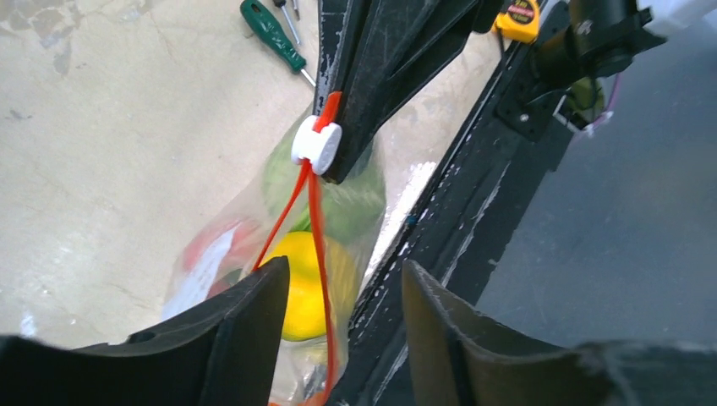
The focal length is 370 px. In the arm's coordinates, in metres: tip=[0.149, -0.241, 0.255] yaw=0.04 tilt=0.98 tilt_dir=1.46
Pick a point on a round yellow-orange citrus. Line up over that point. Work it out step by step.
Round yellow-orange citrus: at (300, 292)
Going straight down, the gripper lands at: (302, 254)
Gap right in the picture ≈ -0.012 m
Gap up in the picture ≈ -0.021 m
Picture right, in the arm's axes = (cos(yaw), sin(yaw)) = (cos(0.04), sin(0.04)) = (0.999, 0.040)
Picture up, in the arm's axes = (-sin(yaw), cos(yaw)) = (-0.040, 0.999)
Move = gap right · picture right + gap up · picture up = -0.012 · (0.999, 0.040) + (-0.021) · (-0.040, 0.999) = (-0.011, -0.021) m
New position = tip + move = (0.149, -0.241) + (-0.011, -0.021) = (0.138, -0.262) m
Length of the move = √((-0.011)² + (-0.021)²) = 0.024 m
Lined up before the move (within 0.02 m)? 0.024 ≥ 0.02, so no
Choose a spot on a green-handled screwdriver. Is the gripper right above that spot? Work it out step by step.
Green-handled screwdriver: at (270, 34)
Going straight down, the gripper lands at: (302, 254)
Gap right in the picture ≈ -0.041 m
Gap up in the picture ≈ 0.225 m
Picture right, in the arm's axes = (cos(yaw), sin(yaw)) = (cos(0.04), sin(0.04)) = (0.999, 0.040)
Picture up, in the arm's axes = (-sin(yaw), cos(yaw)) = (-0.040, 0.999)
Move = gap right · picture right + gap up · picture up = -0.041 · (0.999, 0.040) + 0.225 · (-0.040, 0.999) = (-0.050, 0.223) m
New position = tip + move = (0.149, -0.241) + (-0.050, 0.223) = (0.099, -0.018) m
Length of the move = √((-0.050)² + 0.223²) = 0.229 m
Lined up (within 0.02 m)? 0.229 ≥ 0.02, so no
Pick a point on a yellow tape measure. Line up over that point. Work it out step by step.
Yellow tape measure: at (517, 19)
Going straight down, the gripper lands at: (302, 254)
Gap right in the picture ≈ 0.256 m
Gap up in the picture ≈ 0.293 m
Picture right, in the arm's axes = (cos(yaw), sin(yaw)) = (cos(0.04), sin(0.04)) = (0.999, 0.040)
Picture up, in the arm's axes = (-sin(yaw), cos(yaw)) = (-0.040, 0.999)
Move = gap right · picture right + gap up · picture up = 0.256 · (0.999, 0.040) + 0.293 · (-0.040, 0.999) = (0.244, 0.303) m
New position = tip + move = (0.149, -0.241) + (0.244, 0.303) = (0.393, 0.062) m
Length of the move = √(0.244² + 0.303²) = 0.389 m
Lined up before the move (within 0.02 m)? 0.389 ≥ 0.02, so no
